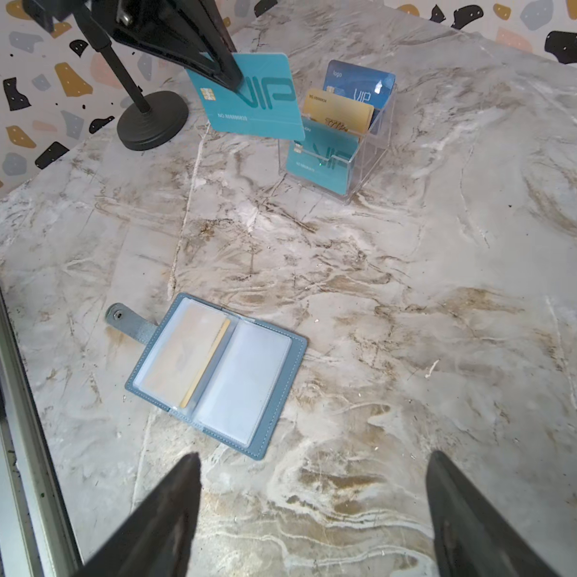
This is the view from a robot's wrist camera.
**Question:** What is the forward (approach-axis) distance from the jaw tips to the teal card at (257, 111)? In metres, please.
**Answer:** Roughly 0.204 metres.

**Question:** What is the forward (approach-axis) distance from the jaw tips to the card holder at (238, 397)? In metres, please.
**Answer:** Roughly 0.152 metres.

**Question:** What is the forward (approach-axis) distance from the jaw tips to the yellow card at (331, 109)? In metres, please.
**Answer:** Roughly 0.350 metres.

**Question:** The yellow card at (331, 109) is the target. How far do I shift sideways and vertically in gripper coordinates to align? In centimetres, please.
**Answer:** Right by 2.5 centimetres / up by 8.9 centimetres.

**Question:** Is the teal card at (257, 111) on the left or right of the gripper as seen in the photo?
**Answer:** Left.

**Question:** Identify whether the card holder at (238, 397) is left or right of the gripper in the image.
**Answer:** Left.

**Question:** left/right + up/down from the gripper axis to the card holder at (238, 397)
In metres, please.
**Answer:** Left by 0.063 metres / down by 0.125 metres.

